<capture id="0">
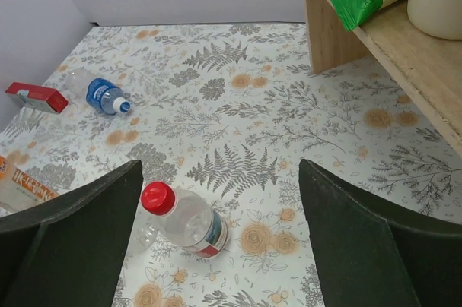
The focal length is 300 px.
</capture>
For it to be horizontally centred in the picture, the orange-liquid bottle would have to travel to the right.
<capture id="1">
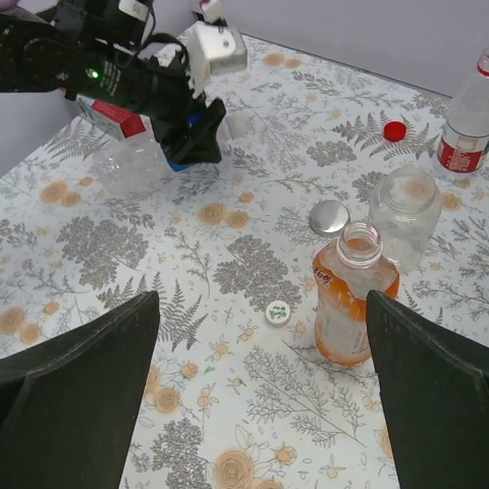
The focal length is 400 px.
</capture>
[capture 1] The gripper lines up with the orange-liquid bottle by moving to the right.
